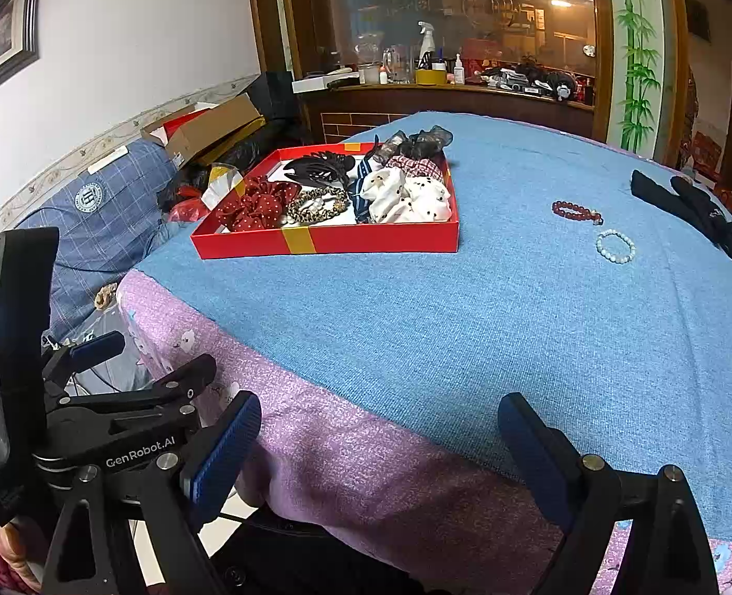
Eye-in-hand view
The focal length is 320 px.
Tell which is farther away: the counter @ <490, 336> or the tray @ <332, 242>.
tray
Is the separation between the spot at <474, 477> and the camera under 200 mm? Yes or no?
yes
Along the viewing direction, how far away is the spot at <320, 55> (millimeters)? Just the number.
1186
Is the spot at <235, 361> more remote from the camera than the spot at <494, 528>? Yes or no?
yes
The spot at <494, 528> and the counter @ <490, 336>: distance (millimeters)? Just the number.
121
